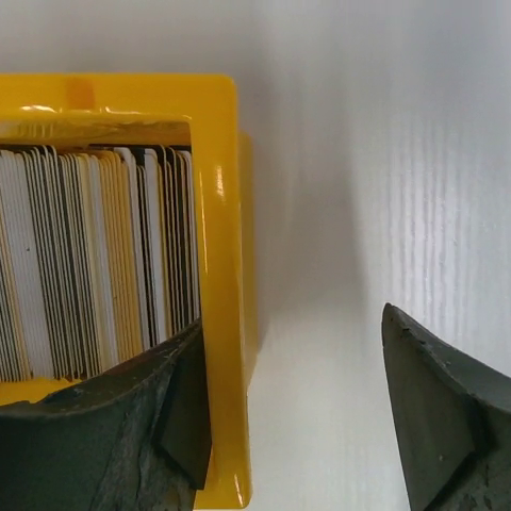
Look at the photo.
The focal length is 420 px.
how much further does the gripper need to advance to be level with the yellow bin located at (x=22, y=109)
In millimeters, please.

6 mm

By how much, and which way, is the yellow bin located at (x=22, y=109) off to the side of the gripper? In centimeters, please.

6.3 cm left

